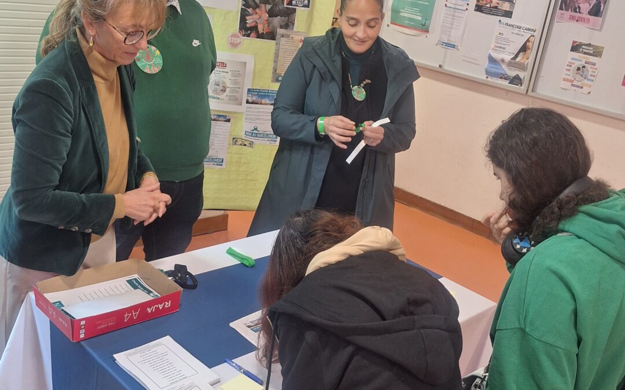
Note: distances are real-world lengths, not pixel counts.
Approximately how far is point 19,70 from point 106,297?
1.62 metres

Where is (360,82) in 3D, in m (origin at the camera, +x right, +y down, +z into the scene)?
(0.21, -0.50, 2.62)

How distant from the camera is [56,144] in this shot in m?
1.60

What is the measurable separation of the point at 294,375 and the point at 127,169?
986mm

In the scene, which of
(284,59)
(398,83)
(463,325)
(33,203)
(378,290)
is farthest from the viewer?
(284,59)

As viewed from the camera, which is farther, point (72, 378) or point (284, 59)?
point (284, 59)

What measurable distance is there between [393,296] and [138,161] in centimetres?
112

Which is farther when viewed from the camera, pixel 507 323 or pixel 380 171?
pixel 380 171

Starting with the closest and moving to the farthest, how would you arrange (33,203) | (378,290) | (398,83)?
1. (378,290)
2. (33,203)
3. (398,83)

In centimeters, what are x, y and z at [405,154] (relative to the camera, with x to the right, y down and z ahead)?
(83, -36, 523)

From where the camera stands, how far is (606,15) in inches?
150

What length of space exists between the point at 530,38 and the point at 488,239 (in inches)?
61.4

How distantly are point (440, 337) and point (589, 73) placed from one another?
3296 mm

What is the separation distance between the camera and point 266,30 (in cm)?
334

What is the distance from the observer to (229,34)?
3.24 m

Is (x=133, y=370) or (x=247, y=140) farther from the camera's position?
(x=247, y=140)

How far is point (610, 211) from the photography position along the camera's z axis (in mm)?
1412

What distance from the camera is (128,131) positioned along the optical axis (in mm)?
1926

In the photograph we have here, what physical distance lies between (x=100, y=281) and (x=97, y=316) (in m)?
0.28

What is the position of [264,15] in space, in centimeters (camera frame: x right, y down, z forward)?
(-27, -100, 330)

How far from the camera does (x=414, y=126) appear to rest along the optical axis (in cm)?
273

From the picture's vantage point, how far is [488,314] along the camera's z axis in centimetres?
219

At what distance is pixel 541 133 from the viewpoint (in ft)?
4.89
